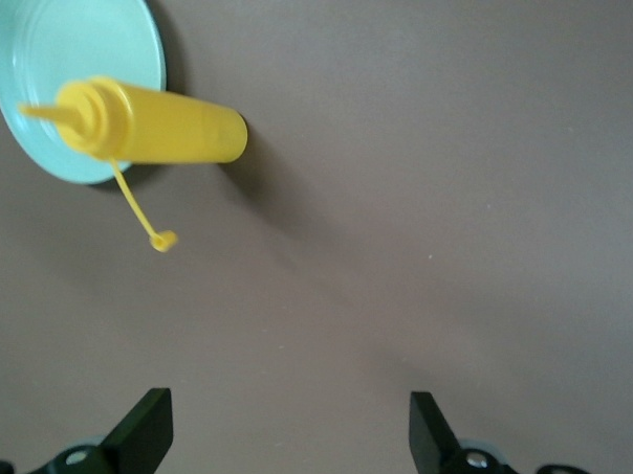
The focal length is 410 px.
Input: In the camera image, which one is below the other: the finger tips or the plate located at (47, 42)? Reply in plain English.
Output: In the camera image, the finger tips are below the plate located at (47, 42).
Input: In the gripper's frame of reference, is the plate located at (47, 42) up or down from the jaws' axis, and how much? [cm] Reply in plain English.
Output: 23.5cm up in the wrist view.
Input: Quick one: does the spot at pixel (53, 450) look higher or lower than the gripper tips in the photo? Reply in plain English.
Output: In the photo, the spot at pixel (53, 450) appears lower than the gripper tips.
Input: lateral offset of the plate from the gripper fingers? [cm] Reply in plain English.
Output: I'd say 24.9cm left.
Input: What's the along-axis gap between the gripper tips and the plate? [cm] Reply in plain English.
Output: Looks like 25.3cm.
